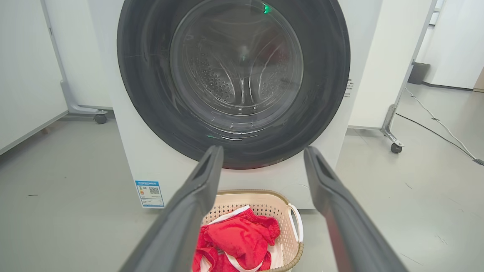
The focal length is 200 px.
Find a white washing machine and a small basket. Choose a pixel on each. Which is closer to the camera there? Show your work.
White washing machine: pixel (234, 61), depth ≈ 45.6 cm
Small basket: pixel (269, 204), depth ≈ 55.6 cm
Comparison: 45.6 < 55.6
Closer: white washing machine
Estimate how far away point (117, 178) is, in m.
0.71
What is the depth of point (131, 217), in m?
0.58
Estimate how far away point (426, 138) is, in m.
1.34
